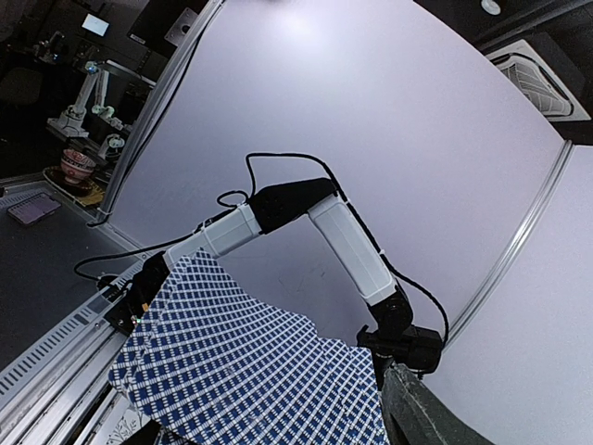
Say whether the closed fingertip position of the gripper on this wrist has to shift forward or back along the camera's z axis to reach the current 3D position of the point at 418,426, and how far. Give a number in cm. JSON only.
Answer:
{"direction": "back", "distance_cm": 3.3}

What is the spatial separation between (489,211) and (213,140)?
750 mm

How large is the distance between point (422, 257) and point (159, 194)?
2.311ft

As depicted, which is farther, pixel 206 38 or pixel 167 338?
pixel 206 38

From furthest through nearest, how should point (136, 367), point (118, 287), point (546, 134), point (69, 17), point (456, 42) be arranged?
point (69, 17) → point (546, 134) → point (456, 42) → point (118, 287) → point (136, 367)

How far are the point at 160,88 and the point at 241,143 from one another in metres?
0.247

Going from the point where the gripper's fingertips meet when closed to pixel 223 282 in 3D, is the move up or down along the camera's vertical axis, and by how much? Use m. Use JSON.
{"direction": "up", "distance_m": 0.027}

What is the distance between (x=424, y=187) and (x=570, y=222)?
0.428 metres

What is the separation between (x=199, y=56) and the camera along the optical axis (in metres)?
0.677

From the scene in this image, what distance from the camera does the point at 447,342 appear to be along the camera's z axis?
32.37 inches

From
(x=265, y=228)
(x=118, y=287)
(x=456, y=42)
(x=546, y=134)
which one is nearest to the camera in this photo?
(x=265, y=228)

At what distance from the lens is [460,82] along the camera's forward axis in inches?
26.99

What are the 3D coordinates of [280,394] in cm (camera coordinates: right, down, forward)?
(-0.5, 5.1, 8.3)

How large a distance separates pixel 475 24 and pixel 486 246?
8.165 ft

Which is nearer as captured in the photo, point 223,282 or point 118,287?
point 223,282

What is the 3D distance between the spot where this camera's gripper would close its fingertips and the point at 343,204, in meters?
0.392

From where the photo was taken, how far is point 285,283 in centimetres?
80.6

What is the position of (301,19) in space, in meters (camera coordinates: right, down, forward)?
(0.008, -0.486, 0.658)

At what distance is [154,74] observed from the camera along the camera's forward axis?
336.4 centimetres

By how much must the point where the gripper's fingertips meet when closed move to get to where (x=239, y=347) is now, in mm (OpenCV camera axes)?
(-20, -12, 1)

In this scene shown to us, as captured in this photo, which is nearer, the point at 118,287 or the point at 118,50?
the point at 118,287

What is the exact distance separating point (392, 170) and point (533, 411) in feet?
2.143

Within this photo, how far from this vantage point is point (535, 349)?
54.2cm

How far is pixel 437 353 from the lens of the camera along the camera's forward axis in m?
0.457

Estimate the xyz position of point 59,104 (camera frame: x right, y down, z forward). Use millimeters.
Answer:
(-2909, -1423, 2910)

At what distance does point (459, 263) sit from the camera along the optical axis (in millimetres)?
793

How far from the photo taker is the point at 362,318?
83.0 centimetres
